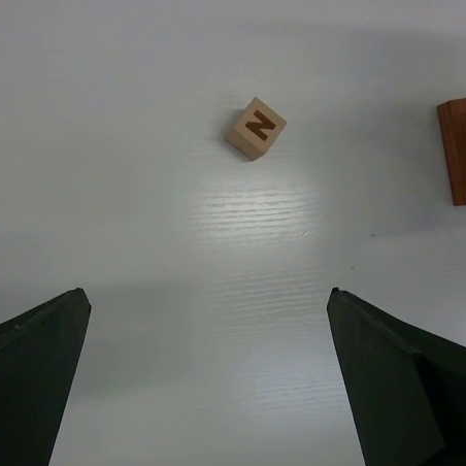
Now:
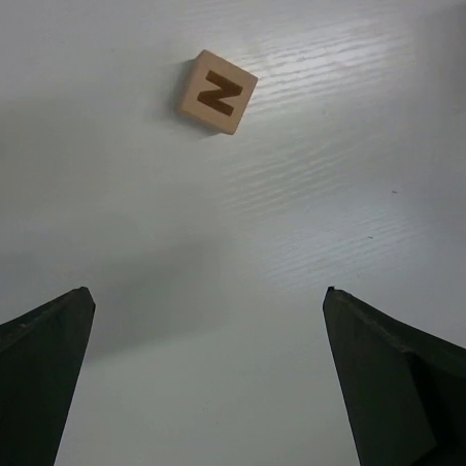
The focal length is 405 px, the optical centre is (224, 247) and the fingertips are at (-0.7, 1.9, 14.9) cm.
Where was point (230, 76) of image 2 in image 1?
[269, 116]
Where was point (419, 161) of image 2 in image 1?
[390, 217]
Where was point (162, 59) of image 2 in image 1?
[222, 103]
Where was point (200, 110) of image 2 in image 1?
[246, 132]
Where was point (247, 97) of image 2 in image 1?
[278, 132]
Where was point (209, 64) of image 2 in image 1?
[257, 106]
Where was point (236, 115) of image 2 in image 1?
[268, 142]
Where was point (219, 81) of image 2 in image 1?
[261, 118]
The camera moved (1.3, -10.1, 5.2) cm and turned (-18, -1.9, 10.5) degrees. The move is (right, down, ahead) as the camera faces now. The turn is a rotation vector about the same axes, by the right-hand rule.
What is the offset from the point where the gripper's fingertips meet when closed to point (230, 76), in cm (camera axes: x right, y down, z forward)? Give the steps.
In image 1: (269, 116)
Lens distortion: small
Without the rotation = (269, 116) rotated by (18, 1.9, -10.5) degrees = (250, -56)
Parallax in y = -56 - 76 = -132 px
Pixels from centre = -56 - 247 = -303 px
Depth = (focal length * move down - pixels from centre * move ahead) / parallax = (405 * (-10.1) - (-303) * 5.2) / (-132) = (-4090.5 - (-1575.6)) / (-132) = -2514.9 / (-132) = 19.1 cm
Right of the camera = (x - centre x) * depth / focal length = (230 - 224) * 19.1 / 405 = 0.3 cm
Down from the camera = (y - centre y) * depth / focal length = (76 - 247) * 19.1 / 405 = -8.1 cm
From the fingertips = (right, down, depth) - fingertips = (0.3, -8.1, 19.1) - (-0.7, 1.9, 14.9) = (1.0, -10.0, 4.2) cm
Is that point where the fingertips would close? no
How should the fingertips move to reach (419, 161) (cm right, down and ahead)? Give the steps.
In image 1: (390, 217)
Lens distortion: small
Without the rotation = (390, 217) rotated by (18, 1.9, -10.5) degrees = (400, 45)
Parallax in y = 45 - 161 = -116 px
Pixels from centre = 45 - 247 = -202 px
Depth = (focal length * move down - pixels from centre * move ahead) / parallax = (405 * (-10.1) - (-202) * 5.2) / (-116) = (-4090.5 - (-1050.4)) / (-116) = -3040.1 / (-116) = 26.2 cm
Right of the camera = (x - centre x) * depth / focal length = (419 - 224) * 26.2 / 405 = 12.6 cm
Down from the camera = (y - centre y) * depth / focal length = (161 - 247) * 26.2 / 405 = -5.6 cm
From the fingertips = (right, down, depth) - fingertips = (12.6, -5.6, 26.2) - (-0.7, 1.9, 14.9) = (13.3, -7.5, 11.3) cm
Is that point where the fingertips would close? no
